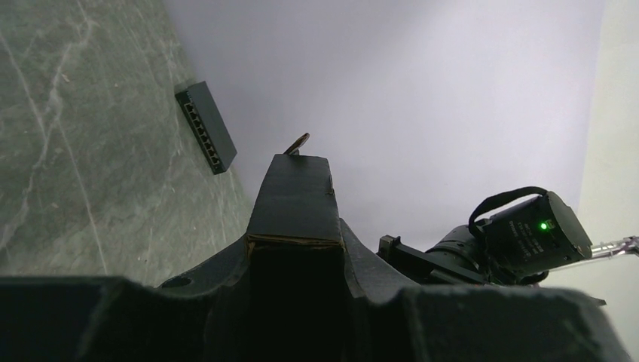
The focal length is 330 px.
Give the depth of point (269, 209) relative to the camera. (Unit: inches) 4.3 inches
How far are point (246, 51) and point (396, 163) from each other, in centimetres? 43.1 centimetres
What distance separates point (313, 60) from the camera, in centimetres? 70.5 centimetres
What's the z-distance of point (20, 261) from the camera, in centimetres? 24.2 centimetres
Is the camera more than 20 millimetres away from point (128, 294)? Yep
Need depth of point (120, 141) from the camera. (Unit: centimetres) 38.5 centimetres
